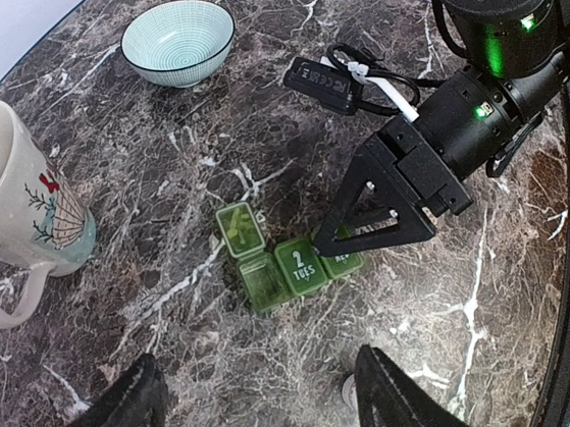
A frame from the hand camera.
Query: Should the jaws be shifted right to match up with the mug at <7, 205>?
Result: No
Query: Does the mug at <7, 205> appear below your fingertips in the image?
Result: No
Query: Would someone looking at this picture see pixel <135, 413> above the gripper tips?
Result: No
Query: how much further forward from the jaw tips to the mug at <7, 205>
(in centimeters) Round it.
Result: 8 centimeters
